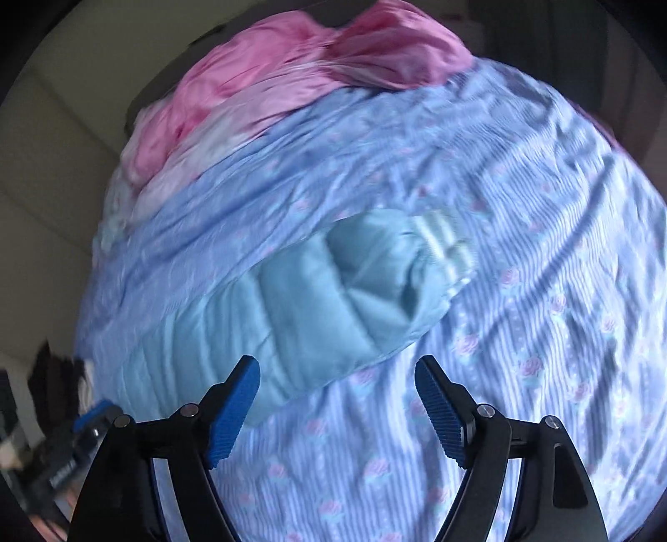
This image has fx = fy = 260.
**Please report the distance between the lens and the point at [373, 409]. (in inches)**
roughly 7.8 inches

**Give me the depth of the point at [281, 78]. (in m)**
roughly 0.390 meters

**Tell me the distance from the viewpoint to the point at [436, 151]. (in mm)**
roughly 277 millimeters

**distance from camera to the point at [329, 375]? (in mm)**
roughly 186 millimeters

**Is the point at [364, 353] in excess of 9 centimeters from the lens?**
yes

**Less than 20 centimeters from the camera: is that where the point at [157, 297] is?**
no

